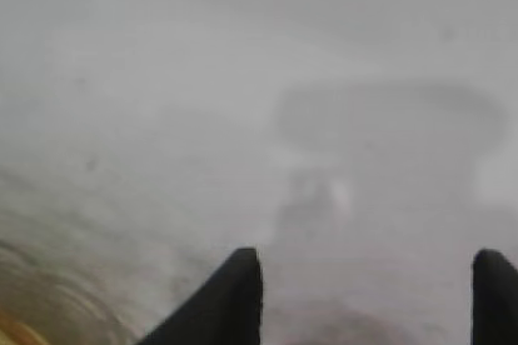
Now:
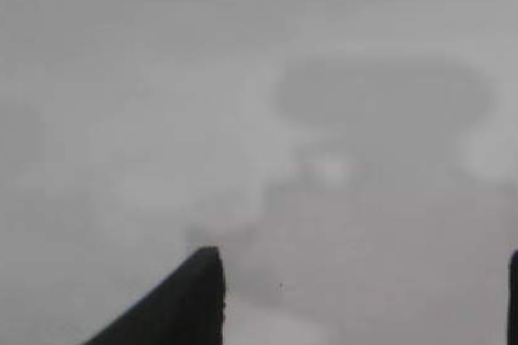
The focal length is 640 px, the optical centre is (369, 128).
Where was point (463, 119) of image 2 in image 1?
out of view
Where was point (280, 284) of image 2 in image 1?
out of view
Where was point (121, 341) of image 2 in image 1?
on the gripper
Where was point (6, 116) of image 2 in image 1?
[448, 43]
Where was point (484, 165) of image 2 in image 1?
out of view
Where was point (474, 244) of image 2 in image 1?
out of view
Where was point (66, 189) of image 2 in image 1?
[480, 142]
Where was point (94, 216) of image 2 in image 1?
[497, 182]
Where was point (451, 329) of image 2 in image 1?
out of view
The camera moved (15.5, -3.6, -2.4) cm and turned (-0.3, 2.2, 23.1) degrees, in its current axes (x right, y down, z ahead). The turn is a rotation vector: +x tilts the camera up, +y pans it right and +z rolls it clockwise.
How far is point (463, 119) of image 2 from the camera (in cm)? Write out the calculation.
Match in image 1: out of view, so can't triangulate
Depth by eye ≈ 26.4 cm
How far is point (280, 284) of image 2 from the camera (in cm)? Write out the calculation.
Match in image 1: out of view, so can't triangulate
Depth by eye ≈ 26.3 cm
